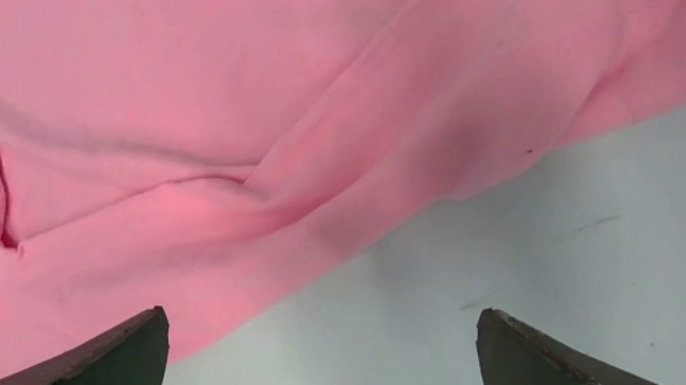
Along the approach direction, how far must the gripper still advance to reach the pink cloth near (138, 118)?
Around 6.9 in to go.
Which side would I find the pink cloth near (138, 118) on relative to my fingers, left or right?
Confirmed: left.
